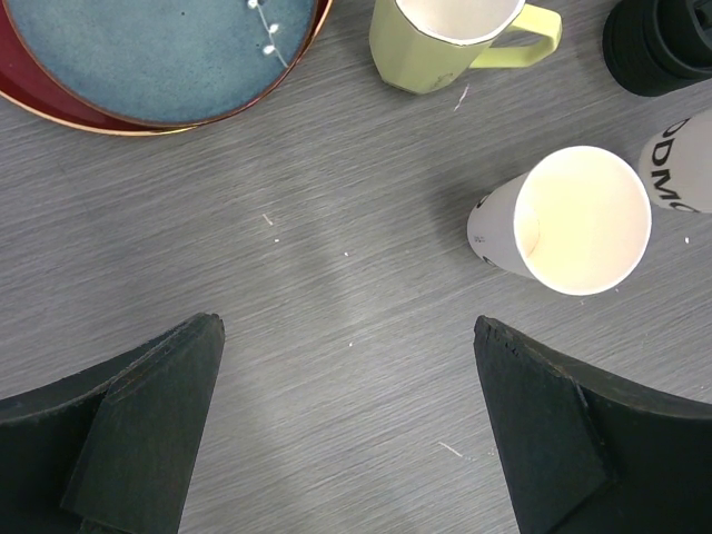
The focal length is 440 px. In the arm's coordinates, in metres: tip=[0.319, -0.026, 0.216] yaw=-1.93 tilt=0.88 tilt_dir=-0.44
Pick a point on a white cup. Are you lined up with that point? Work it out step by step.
White cup: pixel (675, 160)
Spot straight below the gripper: (324, 291)
Gap right in the image ≈ 0.238 m
Gap up in the image ≈ 0.092 m
Image right, in the arm's axes = (cos(yaw), sin(yaw)) = (cos(-1.93), sin(-1.93)) = (-0.352, -0.936)
Image up, in the arm's axes = (-sin(yaw), cos(yaw)) = (0.936, -0.352)
Move = gap right · image right + gap up · image up = 0.238 · (-0.352, -0.936) + 0.092 · (0.936, -0.352) = (0.002, -0.255) m
New position = tip + move = (0.319, -0.026) + (0.002, -0.255) = (0.321, -0.281) m
Length of the move = √(0.002² + (-0.255)²) = 0.255 m
Lined up (within 0.02 m)? 0.255 ≥ 0.02, so no
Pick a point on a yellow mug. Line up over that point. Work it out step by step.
Yellow mug: pixel (426, 41)
Spot straight below the gripper: (324, 291)
Gap right in the image ≈ 0.053 m
Gap up in the image ≈ 0.147 m
Image right, in the arm's axes = (cos(yaw), sin(yaw)) = (cos(-1.93), sin(-1.93)) = (-0.352, -0.936)
Image up, in the arm's axes = (-sin(yaw), cos(yaw)) = (0.936, -0.352)
Move = gap right · image right + gap up · image up = 0.053 · (-0.352, -0.936) + 0.147 · (0.936, -0.352) = (0.119, -0.101) m
New position = tip + move = (0.319, -0.026) + (0.119, -0.101) = (0.438, -0.127) m
Length of the move = √(0.119² + (-0.101)²) = 0.156 m
Lined up to begin with (within 0.02 m)? 0.156 ≥ 0.02, so no
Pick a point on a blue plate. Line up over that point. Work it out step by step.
Blue plate: pixel (149, 61)
Spot straight below the gripper: (324, 291)
Gap right in the image ≈ -0.127 m
Gap up in the image ≈ 0.167 m
Image right, in the arm's axes = (cos(yaw), sin(yaw)) = (cos(-1.93), sin(-1.93)) = (-0.352, -0.936)
Image up, in the arm's axes = (-sin(yaw), cos(yaw)) = (0.936, -0.352)
Move = gap right · image right + gap up · image up = -0.127 · (-0.352, -0.936) + 0.167 · (0.936, -0.352) = (0.201, 0.060) m
New position = tip + move = (0.319, -0.026) + (0.201, 0.060) = (0.520, 0.034) m
Length of the move = √(0.201² + 0.060²) = 0.210 m
Lined up to begin with (within 0.02 m)? 0.210 ≥ 0.02, so no
